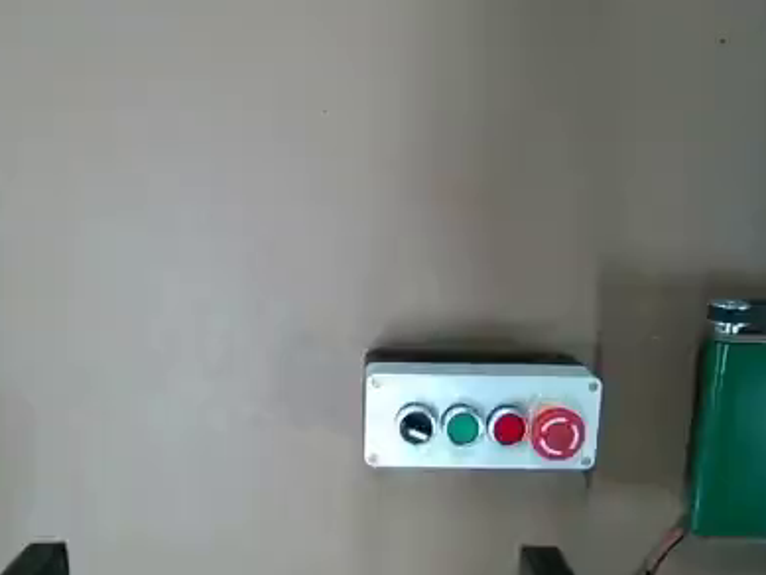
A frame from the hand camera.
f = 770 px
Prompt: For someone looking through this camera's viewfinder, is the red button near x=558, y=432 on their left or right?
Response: right

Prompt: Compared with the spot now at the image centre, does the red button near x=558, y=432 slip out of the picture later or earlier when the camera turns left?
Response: earlier

